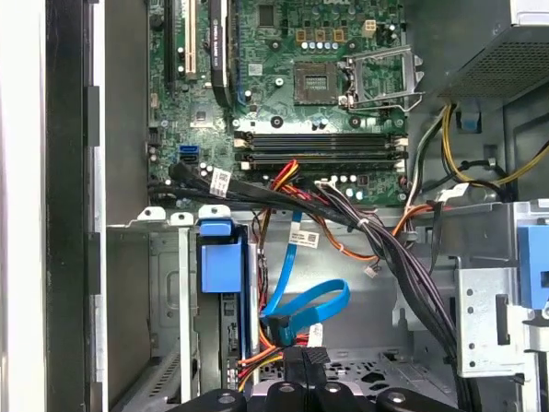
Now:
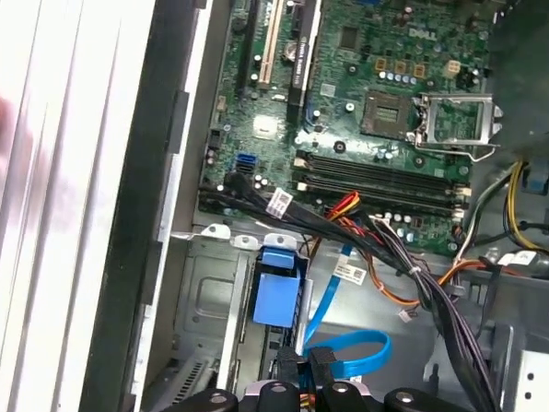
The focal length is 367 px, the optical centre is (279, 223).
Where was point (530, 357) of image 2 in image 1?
[466, 274]
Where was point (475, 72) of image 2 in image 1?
[392, 27]
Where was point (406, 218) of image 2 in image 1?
[352, 178]
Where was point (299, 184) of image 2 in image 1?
[243, 164]
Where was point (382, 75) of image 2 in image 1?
[304, 45]
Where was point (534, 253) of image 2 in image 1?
[467, 184]
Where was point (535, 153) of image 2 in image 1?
[459, 93]
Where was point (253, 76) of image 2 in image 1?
[180, 69]
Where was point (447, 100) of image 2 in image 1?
[370, 59]
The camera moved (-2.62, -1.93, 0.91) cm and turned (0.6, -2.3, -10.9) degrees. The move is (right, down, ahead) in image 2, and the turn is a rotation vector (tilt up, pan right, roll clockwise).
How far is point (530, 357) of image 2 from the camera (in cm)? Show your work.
Same point in image 1: (466, 274)
Lens distortion: small
Corrected for the turn = (466, 274) rotated by (-0.6, 2.3, 10.9) degrees = (471, 316)
Shift in x = 471 - 530 = -59 px
Pixels from centre = 471 - 279 = 192 px
Depth = (focal length * move right - pixels from centre * move ahead) / shift = (367 * (-2.62) - 192 * 0.91) / (-59) = (-961.54 - 174.72) / (-59) = -1136.26 / (-59) = 19.3 cm
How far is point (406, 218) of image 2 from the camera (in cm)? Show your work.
Same point in image 1: (352, 178)
Lens distortion: small
Corrected for the turn = (352, 178) rotated by (-0.6, 2.3, 10.9) degrees = (374, 198)
Shift in x = 374 - 406 = -32 px
Pixels from centre = 374 - 279 = 95 px
Depth = (focal length * move right - pixels from centre * move ahead) / shift = (367 * (-2.62) - 95 * 0.91) / (-32) = (-961.54 - 86.45) / (-32) = -1047.99 / (-32) = 32.7 cm
